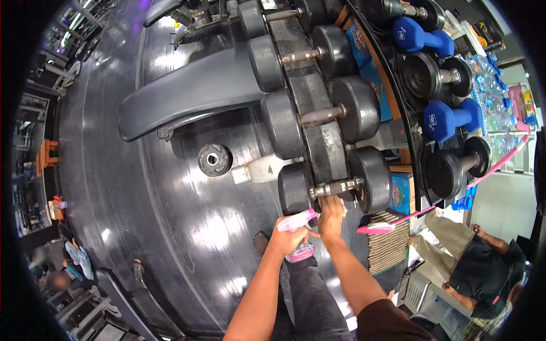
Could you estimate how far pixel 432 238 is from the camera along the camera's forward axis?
1403 mm

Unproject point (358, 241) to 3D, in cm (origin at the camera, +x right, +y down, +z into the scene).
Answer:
(59.4, 53.3, 117.8)

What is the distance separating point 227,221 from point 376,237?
115.9 cm

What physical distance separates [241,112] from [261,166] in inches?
21.28

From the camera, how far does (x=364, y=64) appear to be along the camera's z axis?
1.029 m

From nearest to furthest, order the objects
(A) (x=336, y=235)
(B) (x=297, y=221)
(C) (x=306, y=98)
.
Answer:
1. (B) (x=297, y=221)
2. (A) (x=336, y=235)
3. (C) (x=306, y=98)

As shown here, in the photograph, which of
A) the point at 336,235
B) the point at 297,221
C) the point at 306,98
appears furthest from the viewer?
the point at 306,98

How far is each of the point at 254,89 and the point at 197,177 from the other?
721mm

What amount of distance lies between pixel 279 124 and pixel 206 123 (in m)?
0.834

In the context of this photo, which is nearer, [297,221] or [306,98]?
[297,221]

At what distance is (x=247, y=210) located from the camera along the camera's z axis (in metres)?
1.093

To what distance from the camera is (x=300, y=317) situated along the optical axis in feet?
1.535

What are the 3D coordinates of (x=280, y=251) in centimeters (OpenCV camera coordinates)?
(-0.1, 18.0, 36.7)

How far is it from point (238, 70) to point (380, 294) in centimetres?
88.9

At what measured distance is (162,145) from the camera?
102.1 centimetres

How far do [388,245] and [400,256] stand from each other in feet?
0.999

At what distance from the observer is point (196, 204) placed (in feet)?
3.494

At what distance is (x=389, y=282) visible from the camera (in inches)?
52.78

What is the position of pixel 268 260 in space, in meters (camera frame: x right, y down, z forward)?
(-0.027, 0.197, 0.354)

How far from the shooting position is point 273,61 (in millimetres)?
390

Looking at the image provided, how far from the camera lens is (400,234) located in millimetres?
1233
